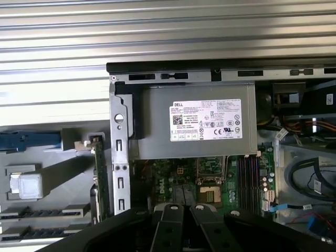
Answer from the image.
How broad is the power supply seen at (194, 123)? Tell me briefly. Probably around 7.9 cm.
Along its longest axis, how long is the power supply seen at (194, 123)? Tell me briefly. It's about 12.2 cm long.
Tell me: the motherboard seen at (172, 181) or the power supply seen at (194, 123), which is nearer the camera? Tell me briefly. It's the power supply.
